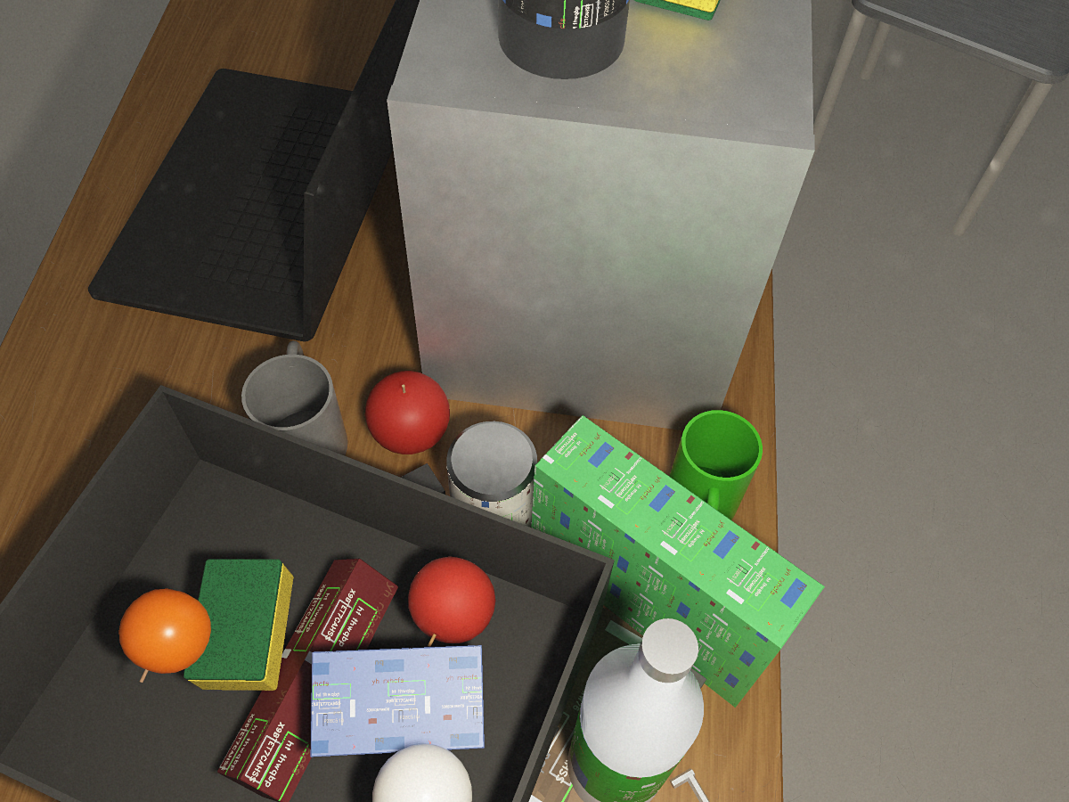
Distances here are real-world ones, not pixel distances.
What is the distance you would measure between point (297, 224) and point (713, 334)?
0.488 m

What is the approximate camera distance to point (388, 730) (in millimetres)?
681

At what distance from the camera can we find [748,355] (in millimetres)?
988

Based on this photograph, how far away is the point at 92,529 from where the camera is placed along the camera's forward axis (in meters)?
0.778

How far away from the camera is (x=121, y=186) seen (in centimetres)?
108.6

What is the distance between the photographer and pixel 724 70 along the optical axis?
0.665m

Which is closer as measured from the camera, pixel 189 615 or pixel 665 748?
pixel 665 748

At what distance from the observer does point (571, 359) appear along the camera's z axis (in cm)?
86.5

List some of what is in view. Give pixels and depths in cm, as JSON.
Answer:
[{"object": "sponge", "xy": [243, 624], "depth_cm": 74.0}, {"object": "laptop", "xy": [251, 199], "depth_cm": 106.5}]

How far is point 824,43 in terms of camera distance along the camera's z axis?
2577 millimetres

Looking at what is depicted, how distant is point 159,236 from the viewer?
103.4 centimetres

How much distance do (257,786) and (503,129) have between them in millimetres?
499

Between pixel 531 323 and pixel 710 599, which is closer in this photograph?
pixel 710 599

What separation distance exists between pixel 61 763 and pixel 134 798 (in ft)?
0.218

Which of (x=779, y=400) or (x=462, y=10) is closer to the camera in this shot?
(x=462, y=10)

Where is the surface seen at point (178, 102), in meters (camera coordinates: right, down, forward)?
(-0.422, -0.353, 1.158)

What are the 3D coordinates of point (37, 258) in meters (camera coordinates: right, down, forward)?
(-1.081, -0.309, 2.126)

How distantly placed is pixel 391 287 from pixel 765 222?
0.457 metres
